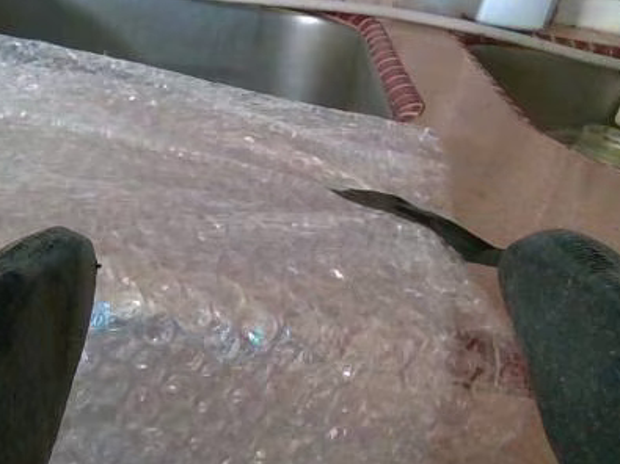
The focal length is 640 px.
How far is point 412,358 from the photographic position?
19.5 centimetres

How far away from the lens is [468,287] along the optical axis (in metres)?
0.230

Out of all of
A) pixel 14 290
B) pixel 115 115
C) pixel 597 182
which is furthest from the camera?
pixel 597 182

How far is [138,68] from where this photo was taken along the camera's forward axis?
30.9cm

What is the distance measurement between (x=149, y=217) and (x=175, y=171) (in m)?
0.032

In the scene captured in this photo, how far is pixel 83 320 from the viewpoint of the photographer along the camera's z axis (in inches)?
3.78

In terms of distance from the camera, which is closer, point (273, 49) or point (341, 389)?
point (341, 389)

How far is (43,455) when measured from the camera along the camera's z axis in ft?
0.257

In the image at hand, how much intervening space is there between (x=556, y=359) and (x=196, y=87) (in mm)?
251

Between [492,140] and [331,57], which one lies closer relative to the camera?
[492,140]

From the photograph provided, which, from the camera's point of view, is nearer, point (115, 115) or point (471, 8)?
point (115, 115)

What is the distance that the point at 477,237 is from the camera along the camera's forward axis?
0.892 feet

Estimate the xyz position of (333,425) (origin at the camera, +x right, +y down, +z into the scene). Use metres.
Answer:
(0.007, 0.057, 0.190)

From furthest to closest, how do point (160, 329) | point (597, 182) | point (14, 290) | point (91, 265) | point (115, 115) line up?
point (597, 182), point (115, 115), point (160, 329), point (91, 265), point (14, 290)

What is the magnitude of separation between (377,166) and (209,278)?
0.116 m

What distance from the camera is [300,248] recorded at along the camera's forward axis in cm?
21.8

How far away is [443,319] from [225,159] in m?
0.107

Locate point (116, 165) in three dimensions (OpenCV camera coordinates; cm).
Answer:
(-7.4, -2.6, 23.4)

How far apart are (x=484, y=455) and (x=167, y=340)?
0.101 metres

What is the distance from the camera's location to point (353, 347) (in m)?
0.192

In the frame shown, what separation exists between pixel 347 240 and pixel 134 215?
76 millimetres

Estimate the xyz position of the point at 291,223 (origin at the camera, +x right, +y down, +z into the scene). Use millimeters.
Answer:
(-7, -3, 229)

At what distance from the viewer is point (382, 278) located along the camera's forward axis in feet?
0.710
